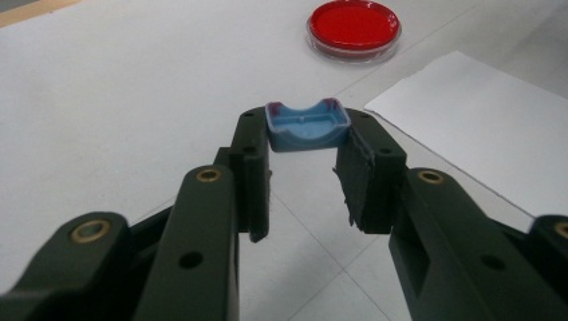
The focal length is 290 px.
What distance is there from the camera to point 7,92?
0.23 m

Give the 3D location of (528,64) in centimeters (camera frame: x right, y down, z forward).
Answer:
(19.5, -7.7, 23.0)

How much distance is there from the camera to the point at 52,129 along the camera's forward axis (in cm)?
20.8

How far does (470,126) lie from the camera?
19.5cm

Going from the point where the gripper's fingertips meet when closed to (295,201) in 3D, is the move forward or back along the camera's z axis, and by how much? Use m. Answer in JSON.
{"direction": "forward", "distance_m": 0.060}

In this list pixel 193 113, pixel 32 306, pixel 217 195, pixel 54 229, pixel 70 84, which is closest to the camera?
pixel 32 306

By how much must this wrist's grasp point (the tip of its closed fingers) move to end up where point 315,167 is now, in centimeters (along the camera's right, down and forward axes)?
(1.5, 0.9, 7.3)

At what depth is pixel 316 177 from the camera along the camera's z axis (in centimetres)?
17.7

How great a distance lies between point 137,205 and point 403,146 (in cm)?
16.8

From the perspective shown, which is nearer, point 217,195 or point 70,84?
point 217,195

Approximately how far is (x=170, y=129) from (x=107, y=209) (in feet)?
0.22

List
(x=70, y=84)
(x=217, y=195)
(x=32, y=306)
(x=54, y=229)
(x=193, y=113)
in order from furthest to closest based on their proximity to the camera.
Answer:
(x=70, y=84) > (x=193, y=113) > (x=54, y=229) > (x=217, y=195) > (x=32, y=306)

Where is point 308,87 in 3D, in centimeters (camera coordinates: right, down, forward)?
(1.9, -5.6, 22.4)

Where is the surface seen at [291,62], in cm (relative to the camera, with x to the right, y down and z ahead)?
(0.6, -8.3, 24.3)

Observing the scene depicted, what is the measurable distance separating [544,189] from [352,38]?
0.17 m

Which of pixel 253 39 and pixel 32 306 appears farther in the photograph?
pixel 253 39

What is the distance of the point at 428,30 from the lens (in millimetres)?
263

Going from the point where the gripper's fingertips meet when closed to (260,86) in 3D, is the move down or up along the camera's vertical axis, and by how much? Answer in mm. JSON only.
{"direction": "up", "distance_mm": 54}

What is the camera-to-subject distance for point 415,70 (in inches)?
9.11

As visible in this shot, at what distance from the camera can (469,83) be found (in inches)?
8.64

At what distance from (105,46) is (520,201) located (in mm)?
342

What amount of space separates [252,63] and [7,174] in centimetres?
18.6

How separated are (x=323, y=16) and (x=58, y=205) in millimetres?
246

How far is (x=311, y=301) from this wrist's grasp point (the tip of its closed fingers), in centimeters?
7.7

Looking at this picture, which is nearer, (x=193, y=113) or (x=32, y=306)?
(x=32, y=306)

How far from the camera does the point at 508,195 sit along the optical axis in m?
0.16

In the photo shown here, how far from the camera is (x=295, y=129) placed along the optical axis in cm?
8.8
